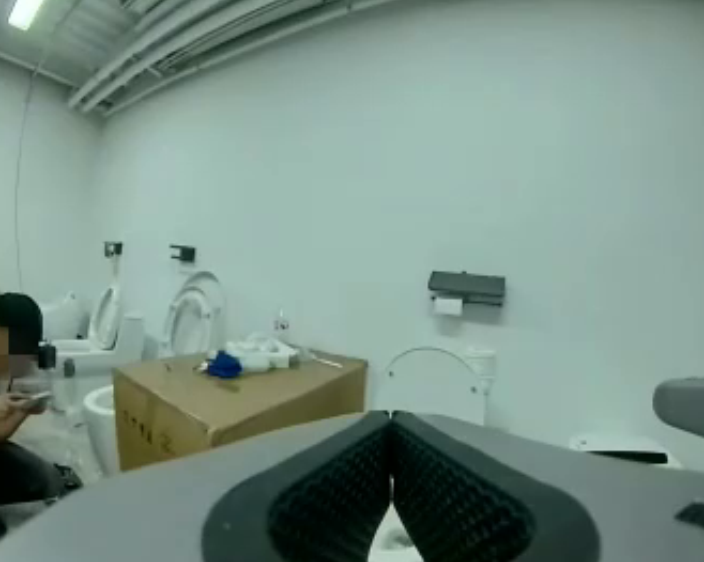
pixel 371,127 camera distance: 1.42 m
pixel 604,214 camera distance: 0.96 m
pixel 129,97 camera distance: 2.68 m
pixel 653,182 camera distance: 0.86 m
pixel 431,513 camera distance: 0.09 m
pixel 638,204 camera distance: 0.90 m
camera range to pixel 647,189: 0.88 m
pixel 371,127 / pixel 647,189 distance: 1.20 m
